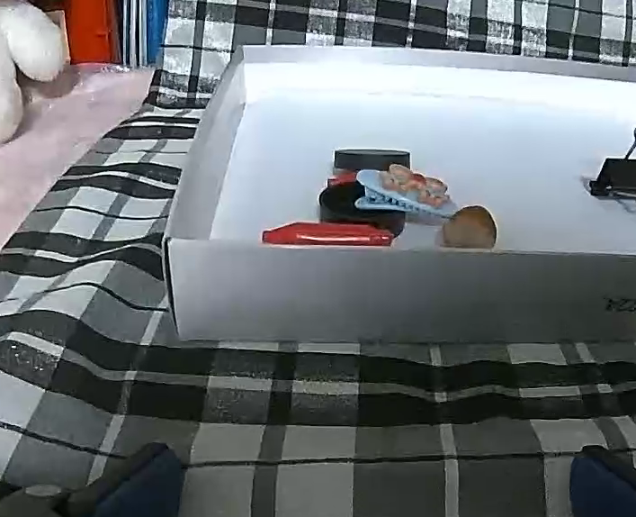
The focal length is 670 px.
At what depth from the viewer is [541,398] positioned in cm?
18.3

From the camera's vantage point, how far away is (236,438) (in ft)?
0.562

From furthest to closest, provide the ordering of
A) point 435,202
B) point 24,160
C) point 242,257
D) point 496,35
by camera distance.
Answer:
point 496,35 → point 24,160 → point 435,202 → point 242,257

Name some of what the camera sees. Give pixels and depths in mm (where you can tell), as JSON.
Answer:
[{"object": "red clip", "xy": [329, 237]}, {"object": "black-and-white checked cloth", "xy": [383, 426], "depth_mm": 176}, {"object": "black binder clip", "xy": [632, 169], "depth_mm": 285}, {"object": "shallow white box", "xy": [527, 300], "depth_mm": 196}]

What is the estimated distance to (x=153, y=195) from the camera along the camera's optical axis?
0.289 metres

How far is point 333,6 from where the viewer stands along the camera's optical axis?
1.296 ft

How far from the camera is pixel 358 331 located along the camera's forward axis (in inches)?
7.96

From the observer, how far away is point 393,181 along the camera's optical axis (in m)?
0.256

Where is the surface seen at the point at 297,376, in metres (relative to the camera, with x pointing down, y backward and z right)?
(0.034, -0.193, -0.006)

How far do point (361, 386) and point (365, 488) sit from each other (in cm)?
3.9

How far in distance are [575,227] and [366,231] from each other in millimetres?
95

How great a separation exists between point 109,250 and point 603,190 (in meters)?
0.215

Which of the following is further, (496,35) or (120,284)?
(496,35)

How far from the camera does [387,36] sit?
40.4 cm

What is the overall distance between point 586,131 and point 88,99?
1.006 feet

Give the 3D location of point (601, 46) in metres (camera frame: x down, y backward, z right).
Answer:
(-0.149, -0.419, 0.193)

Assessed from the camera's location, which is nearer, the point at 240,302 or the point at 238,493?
the point at 238,493

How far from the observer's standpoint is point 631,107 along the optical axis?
0.390 meters
